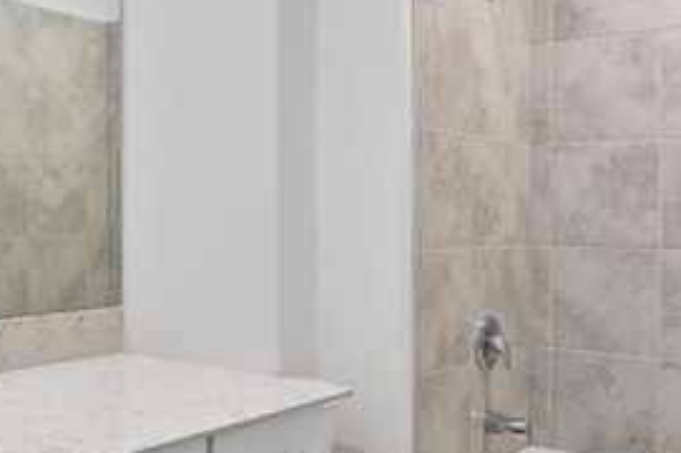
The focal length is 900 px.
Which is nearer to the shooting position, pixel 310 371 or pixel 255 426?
pixel 255 426

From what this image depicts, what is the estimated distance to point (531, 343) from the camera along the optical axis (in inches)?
124

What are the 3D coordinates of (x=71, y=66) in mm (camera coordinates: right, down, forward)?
(-549, -326, 1775)

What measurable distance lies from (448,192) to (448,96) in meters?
0.27

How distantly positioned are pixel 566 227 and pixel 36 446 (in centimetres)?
227

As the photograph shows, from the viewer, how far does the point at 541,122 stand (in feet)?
10.2

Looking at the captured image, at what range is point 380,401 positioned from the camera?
7.99 ft

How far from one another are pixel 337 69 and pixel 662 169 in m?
1.11

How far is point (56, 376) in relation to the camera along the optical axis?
5.24 ft

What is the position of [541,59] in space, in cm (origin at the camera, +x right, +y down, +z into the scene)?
(67, -57, 312)

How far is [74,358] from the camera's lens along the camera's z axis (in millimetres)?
1756

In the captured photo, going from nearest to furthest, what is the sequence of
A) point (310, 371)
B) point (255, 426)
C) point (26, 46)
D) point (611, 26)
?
point (255, 426), point (26, 46), point (310, 371), point (611, 26)

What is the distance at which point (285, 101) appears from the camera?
2.40 metres

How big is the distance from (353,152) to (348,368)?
0.59 m

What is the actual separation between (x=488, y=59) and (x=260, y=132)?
0.88 m

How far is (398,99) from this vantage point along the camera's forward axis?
2395 millimetres

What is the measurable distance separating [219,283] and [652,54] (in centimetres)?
162

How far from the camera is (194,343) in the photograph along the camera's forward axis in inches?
81.5

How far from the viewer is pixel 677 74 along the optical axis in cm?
288

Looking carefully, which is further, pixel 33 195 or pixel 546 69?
pixel 546 69

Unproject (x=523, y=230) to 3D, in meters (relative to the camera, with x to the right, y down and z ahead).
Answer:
(0.60, 0.01, 3.09)

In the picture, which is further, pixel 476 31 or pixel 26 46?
pixel 476 31

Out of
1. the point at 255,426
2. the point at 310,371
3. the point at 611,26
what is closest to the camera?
the point at 255,426
